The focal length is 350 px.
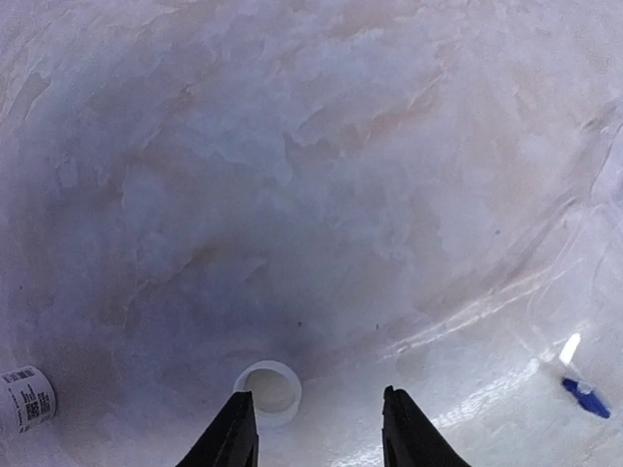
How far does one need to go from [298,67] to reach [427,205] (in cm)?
8.3

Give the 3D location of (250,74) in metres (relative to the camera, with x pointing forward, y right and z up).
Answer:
(0.149, -0.028, 0.073)

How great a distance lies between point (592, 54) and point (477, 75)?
0.286 ft

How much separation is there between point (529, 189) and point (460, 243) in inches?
1.68

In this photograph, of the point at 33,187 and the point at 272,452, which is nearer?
the point at 272,452

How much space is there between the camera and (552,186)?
134 mm

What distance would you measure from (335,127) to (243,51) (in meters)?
0.060

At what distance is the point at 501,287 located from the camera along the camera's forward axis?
132mm

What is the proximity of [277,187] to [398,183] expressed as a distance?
0.050m

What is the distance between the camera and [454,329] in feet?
0.433

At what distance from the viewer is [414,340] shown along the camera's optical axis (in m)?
0.133

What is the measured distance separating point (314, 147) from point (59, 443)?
214 millimetres

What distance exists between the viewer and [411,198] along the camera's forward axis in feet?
0.454

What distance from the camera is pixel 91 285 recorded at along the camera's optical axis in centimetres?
14.6

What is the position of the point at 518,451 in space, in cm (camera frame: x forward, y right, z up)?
(12.3, 9.7, -10.3)

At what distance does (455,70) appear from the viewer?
142mm

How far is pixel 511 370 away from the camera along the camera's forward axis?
128mm

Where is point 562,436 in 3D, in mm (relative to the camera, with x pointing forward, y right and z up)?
(122, 123, -100)

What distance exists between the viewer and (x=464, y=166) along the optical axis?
0.138 m

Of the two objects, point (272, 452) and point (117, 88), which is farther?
point (117, 88)
